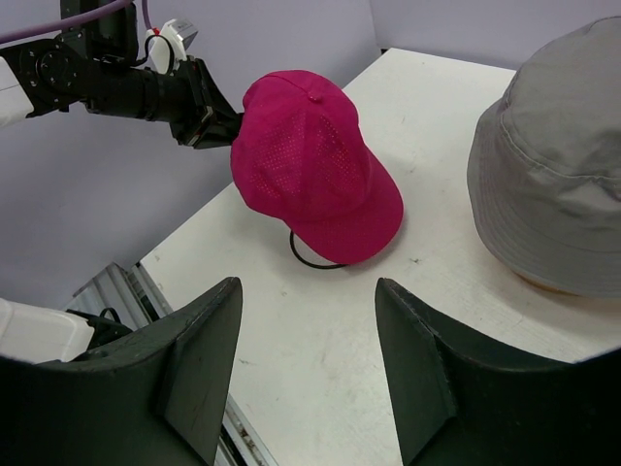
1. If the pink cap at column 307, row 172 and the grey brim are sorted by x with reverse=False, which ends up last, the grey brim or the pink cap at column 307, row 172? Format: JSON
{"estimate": "the grey brim"}
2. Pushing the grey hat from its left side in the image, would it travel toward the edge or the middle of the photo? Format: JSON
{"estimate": "the edge"}
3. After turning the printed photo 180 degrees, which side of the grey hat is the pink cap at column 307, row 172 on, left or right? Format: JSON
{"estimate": "right"}
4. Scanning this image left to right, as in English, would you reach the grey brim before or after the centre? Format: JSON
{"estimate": "after"}
